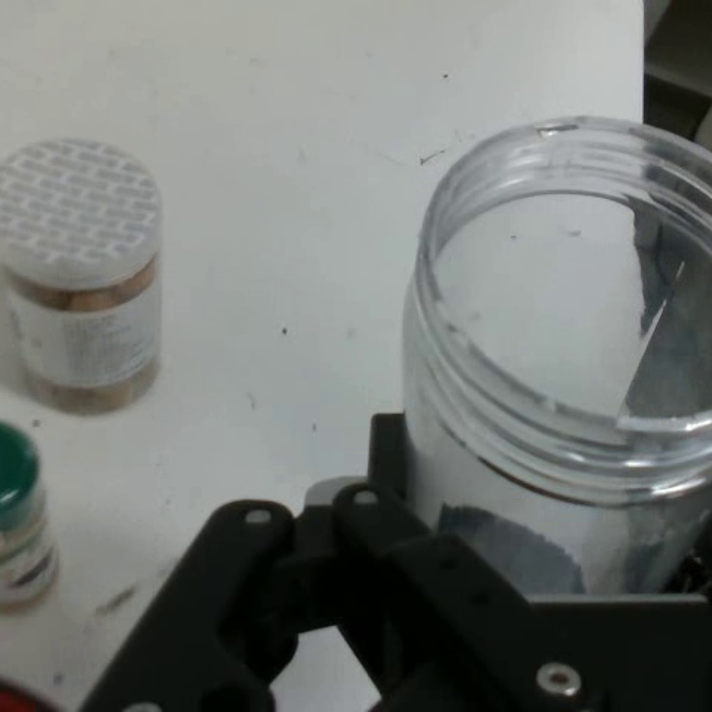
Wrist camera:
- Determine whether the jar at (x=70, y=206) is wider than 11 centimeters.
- No.
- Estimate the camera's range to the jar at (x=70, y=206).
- Seen from the camera, the jar at (x=70, y=206) lies at a depth of 34.4 centimeters.
